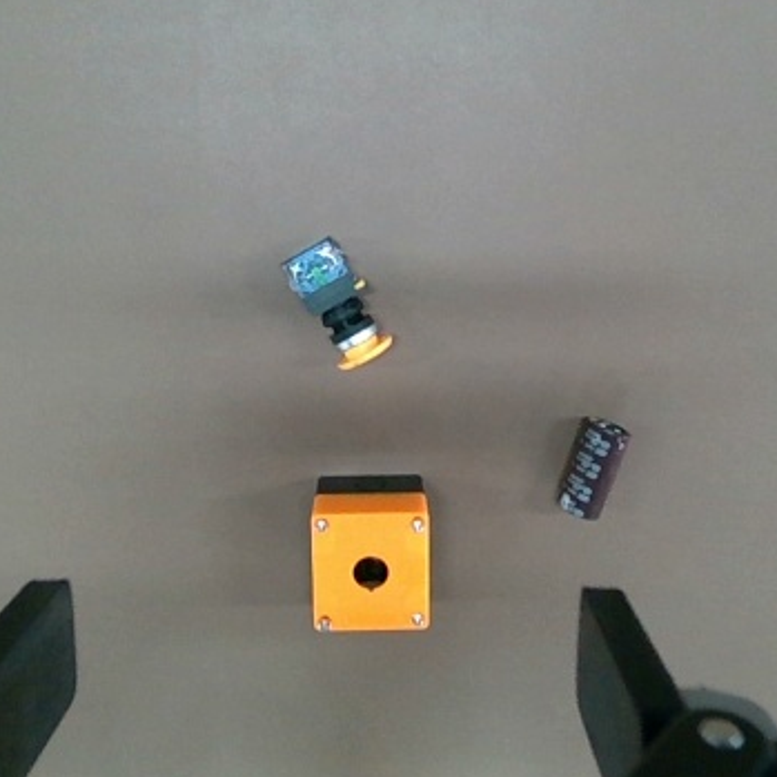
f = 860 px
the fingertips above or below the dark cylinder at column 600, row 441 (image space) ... Below.
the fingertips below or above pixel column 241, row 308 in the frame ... Below.
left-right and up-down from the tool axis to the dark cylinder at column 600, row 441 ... Right 5.9 inches; down 3.2 inches.
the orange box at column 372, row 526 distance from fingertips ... 14.5 inches.
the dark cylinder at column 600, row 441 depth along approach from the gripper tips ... 15.2 inches.
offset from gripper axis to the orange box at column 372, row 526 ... Right 0.1 inches; down 4.8 inches.
